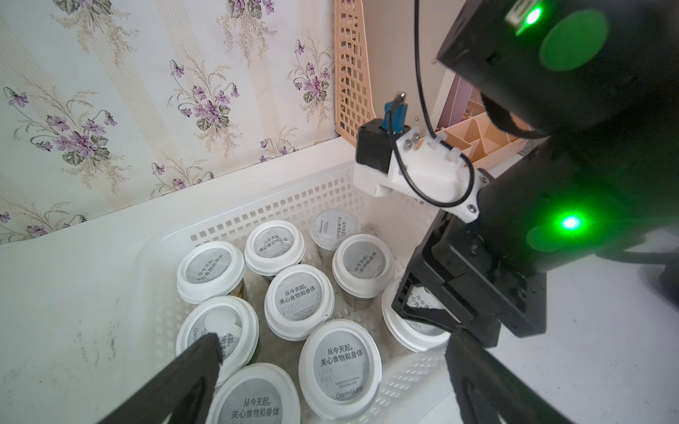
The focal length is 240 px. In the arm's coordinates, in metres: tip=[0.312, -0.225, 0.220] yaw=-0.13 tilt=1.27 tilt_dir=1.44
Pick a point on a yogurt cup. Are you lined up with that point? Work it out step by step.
Yogurt cup: pixel (300, 293)
Where the gripper would land if lowered straight down: (336, 404)
Error right in the picture ≈ -0.037 m
Error up in the picture ≈ 0.087 m
Picture right, in the arm's axes = (cos(yaw), sin(yaw)) = (cos(-0.13), sin(-0.13)) = (0.992, -0.130)
Picture up, in the arm's axes = (-sin(yaw), cos(yaw)) = (0.130, 0.992)
Move = error right * picture right + error up * picture up = -0.037 * (0.992, -0.130) + 0.087 * (0.130, 0.992) = (-0.025, 0.091) m
New position = tip + move = (0.312, -0.225) + (-0.025, 0.091) = (0.287, -0.134) m
Length of the move = sqrt((-0.025)^2 + 0.091^2) = 0.094 m
Lined up (within 0.02 m)? 0.094 >= 0.02, so no
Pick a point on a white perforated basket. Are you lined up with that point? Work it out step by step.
White perforated basket: pixel (272, 204)
Where the gripper would land if lowered straight down: (336, 404)
Error right in the picture ≈ -0.086 m
Error up in the picture ≈ 0.202 m
Picture right, in the arm's axes = (cos(yaw), sin(yaw)) = (cos(-0.13), sin(-0.13)) = (0.992, -0.130)
Picture up, in the arm's axes = (-sin(yaw), cos(yaw)) = (0.130, 0.992)
Move = error right * picture right + error up * picture up = -0.086 * (0.992, -0.130) + 0.202 * (0.130, 0.992) = (-0.059, 0.212) m
New position = tip + move = (0.312, -0.225) + (-0.059, 0.212) = (0.253, -0.013) m
Length of the move = sqrt((-0.059)^2 + 0.212^2) = 0.220 m
Lined up (within 0.02 m)? 0.220 >= 0.02, so no
